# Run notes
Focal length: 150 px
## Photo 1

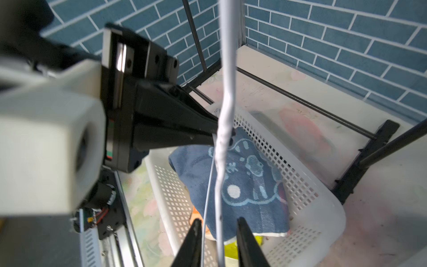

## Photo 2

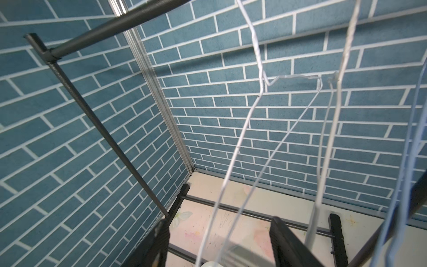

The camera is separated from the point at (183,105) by 616 mm.
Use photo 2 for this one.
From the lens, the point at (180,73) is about 535 mm away.
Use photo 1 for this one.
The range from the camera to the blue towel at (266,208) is 284 mm.
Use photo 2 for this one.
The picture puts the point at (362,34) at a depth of 299 mm.
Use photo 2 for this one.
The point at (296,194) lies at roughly 591 mm from the camera.
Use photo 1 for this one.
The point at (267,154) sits 344 mm from the camera.
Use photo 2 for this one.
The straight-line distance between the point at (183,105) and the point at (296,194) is 561 mm.
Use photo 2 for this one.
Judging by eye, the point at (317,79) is 372 mm from the camera.
